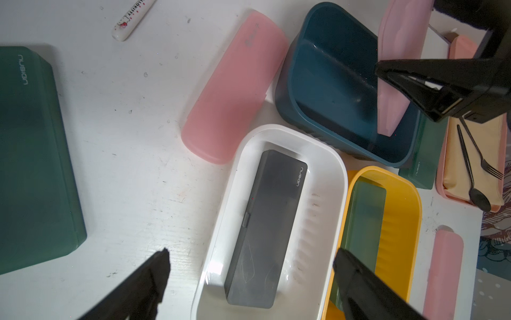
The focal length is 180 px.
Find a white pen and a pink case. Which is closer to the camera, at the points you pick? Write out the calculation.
White pen: pixel (123, 28), depth ≈ 21.3 cm
Pink case: pixel (233, 95), depth ≈ 24.8 cm
Comparison: 21.3 < 24.8
Closer: white pen
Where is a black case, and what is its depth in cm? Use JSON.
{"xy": [268, 219], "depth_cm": 24.8}
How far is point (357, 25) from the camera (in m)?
0.258
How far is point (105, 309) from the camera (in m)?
0.058
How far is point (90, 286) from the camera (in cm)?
20.5
